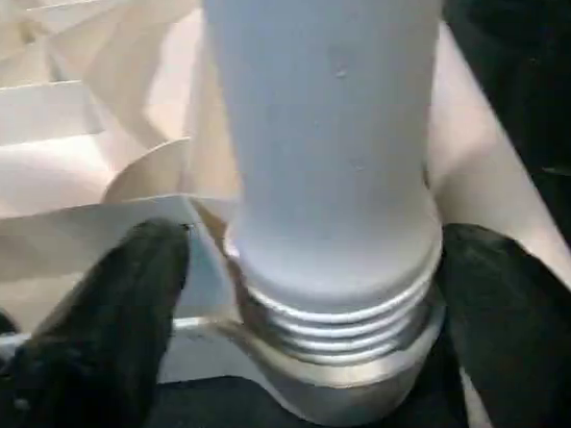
point-to-point distance the surface at column 311, row 35–the surface at column 264, row 265:
3.6cm.
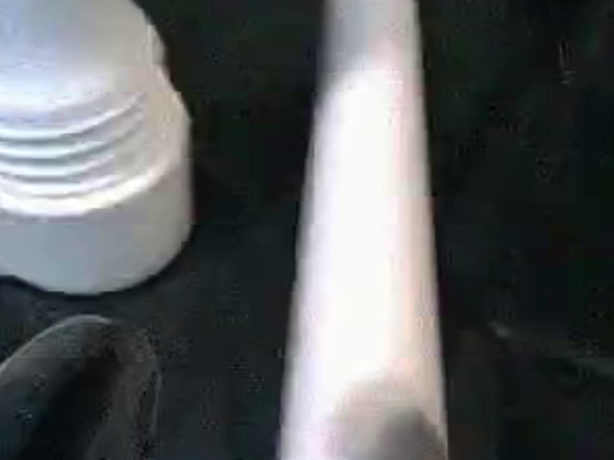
point-to-point distance the surface at column 28, row 427–the surface at column 78, row 350:
1.3cm.
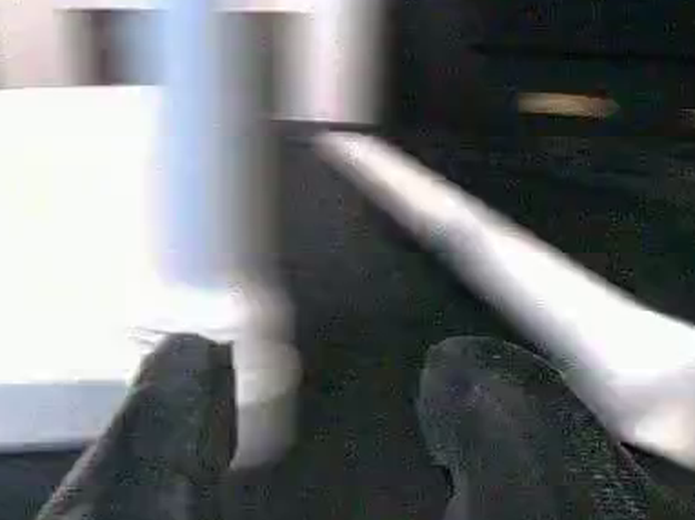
point-to-point distance the surface at column 157, row 17–the surface at column 459, row 328:
21.4cm.
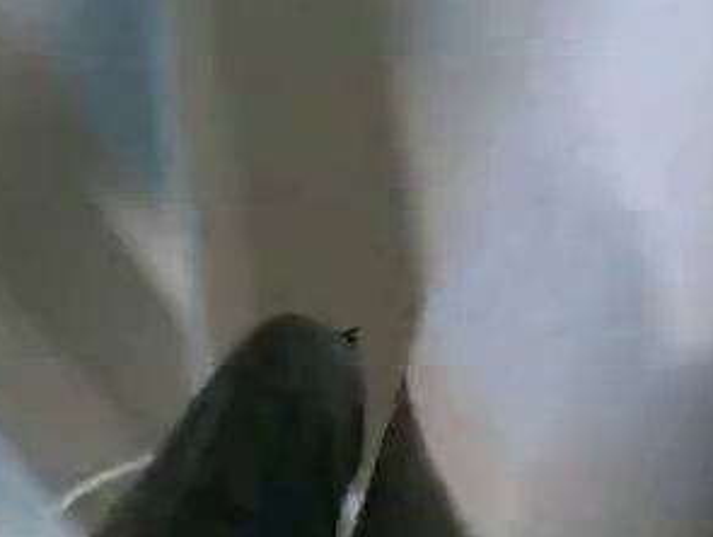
point-to-point distance the surface at column 402, row 20–the surface at column 269, row 81:
2.1cm.
